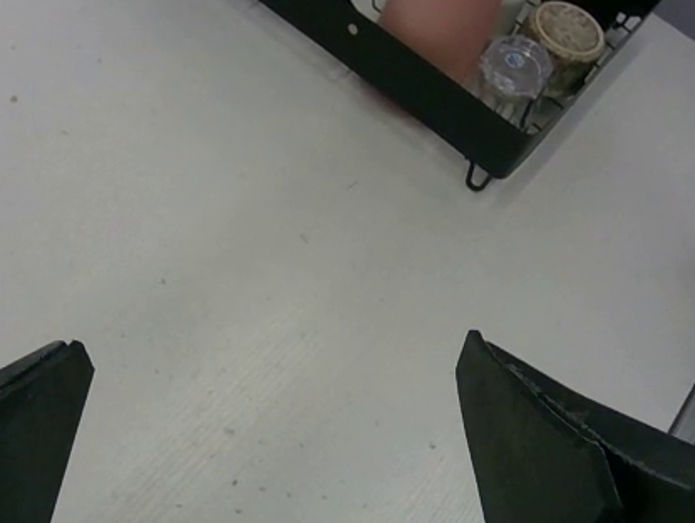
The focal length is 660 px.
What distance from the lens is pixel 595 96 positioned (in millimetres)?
596

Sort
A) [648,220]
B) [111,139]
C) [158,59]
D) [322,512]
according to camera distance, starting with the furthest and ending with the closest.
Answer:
[648,220] → [158,59] → [111,139] → [322,512]

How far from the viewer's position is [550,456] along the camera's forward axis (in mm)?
102

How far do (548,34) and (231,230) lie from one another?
0.947 ft

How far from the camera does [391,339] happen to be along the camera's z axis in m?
0.433

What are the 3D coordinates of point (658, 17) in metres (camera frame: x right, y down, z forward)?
(0.310, -0.243, 0.676)

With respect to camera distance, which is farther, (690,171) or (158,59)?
(690,171)

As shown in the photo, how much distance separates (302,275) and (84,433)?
0.168 metres

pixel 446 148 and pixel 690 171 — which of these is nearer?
pixel 446 148

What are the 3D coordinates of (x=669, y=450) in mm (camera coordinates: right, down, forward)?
(42, 25, 87)

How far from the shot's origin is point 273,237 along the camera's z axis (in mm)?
449

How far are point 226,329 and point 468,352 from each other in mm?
284

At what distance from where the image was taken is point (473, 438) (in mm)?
141

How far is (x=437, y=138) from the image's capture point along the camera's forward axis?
52.8cm

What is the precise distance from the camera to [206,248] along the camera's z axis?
1.420ft

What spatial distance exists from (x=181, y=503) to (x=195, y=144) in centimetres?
24.9

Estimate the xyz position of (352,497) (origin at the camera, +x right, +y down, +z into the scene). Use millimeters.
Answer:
(2, 137, 379)

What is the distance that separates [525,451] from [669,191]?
20.22 inches

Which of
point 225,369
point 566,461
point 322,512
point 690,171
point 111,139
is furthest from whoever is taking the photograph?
point 690,171

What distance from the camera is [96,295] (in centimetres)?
39.9

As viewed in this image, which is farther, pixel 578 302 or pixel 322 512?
pixel 578 302

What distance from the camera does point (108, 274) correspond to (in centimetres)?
40.7

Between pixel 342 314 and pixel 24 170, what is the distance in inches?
9.31
